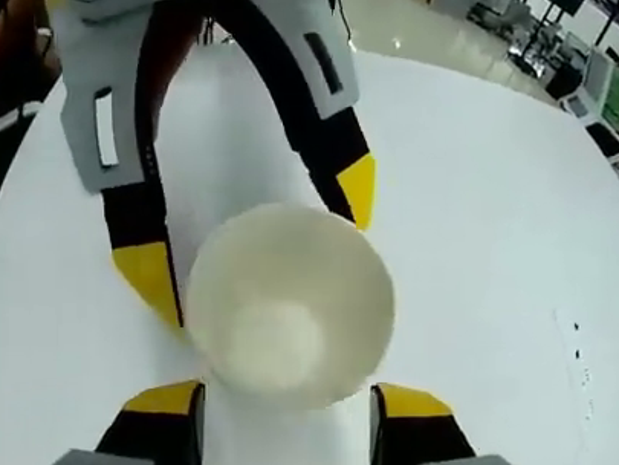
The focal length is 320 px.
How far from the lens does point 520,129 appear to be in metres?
0.47

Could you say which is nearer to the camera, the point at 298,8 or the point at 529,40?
the point at 298,8

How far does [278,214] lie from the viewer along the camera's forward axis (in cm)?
12.1

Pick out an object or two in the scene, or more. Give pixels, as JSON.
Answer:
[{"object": "paper cup", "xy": [288, 303]}]

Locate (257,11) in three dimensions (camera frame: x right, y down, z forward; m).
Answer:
(-0.016, -0.074, 0.089)

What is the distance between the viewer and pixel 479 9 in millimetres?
3286

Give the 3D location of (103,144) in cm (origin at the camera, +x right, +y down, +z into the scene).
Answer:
(-20.4, -8.8, 26.5)

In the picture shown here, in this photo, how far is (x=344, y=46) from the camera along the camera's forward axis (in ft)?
0.35

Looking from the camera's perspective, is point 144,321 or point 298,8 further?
point 144,321

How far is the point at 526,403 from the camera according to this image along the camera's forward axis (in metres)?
0.21

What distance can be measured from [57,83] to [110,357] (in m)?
0.39

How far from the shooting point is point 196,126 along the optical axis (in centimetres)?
29.7

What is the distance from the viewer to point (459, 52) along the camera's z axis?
101.39 inches

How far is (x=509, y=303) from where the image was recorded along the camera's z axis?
0.866ft

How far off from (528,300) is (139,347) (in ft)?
1.14

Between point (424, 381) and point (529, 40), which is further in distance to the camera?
point (529, 40)

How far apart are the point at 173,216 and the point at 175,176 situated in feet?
0.14

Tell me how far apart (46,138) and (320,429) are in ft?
1.25
